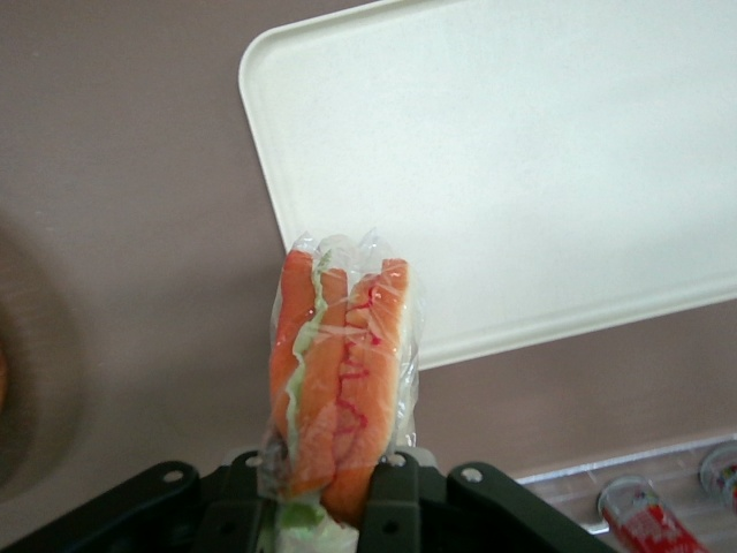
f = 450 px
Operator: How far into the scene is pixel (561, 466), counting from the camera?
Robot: approximately 40.3cm
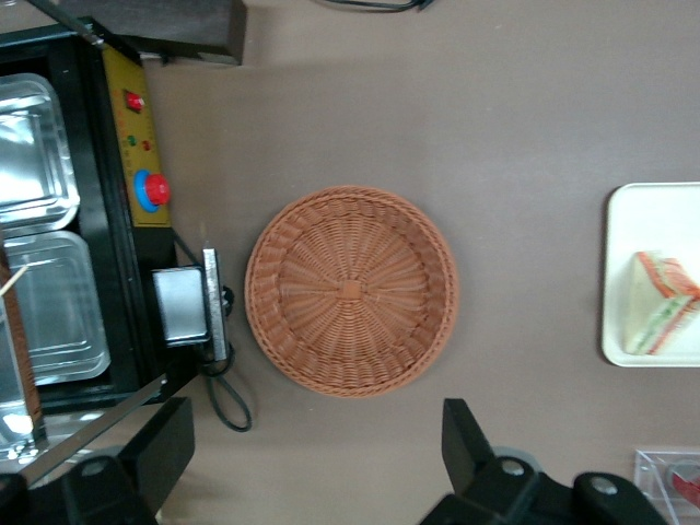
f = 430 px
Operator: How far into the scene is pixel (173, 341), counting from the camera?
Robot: approximately 59.0cm
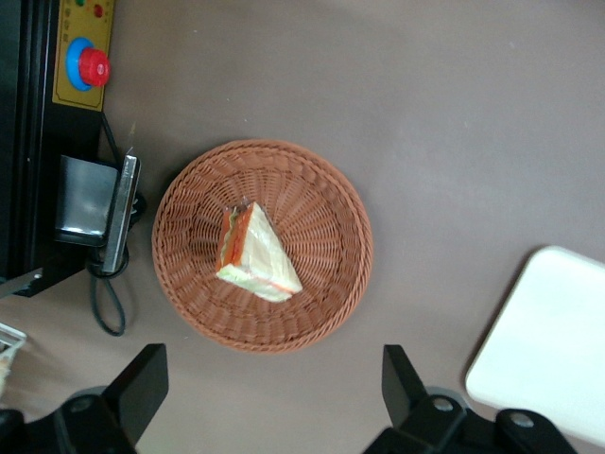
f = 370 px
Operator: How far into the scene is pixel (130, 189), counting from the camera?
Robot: approximately 44.9cm
